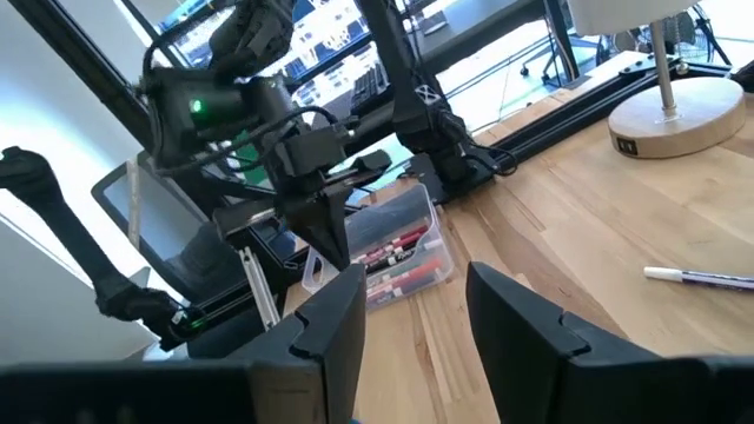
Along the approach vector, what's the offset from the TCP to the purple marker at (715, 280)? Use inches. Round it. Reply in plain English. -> The axial distance from the jaws to the purple marker at (715, 280) is 7 inches.
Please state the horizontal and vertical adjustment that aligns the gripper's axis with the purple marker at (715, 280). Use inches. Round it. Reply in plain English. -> Aligning the claw with the purple marker at (715, 280) in the gripper's own frame takes 11 inches right and 4 inches down.
